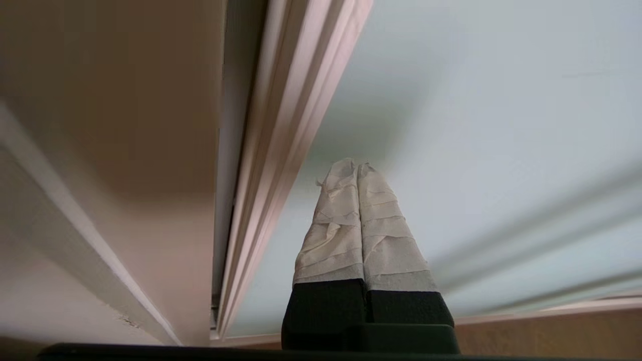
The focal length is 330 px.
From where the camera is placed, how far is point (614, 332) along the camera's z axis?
1.15 m
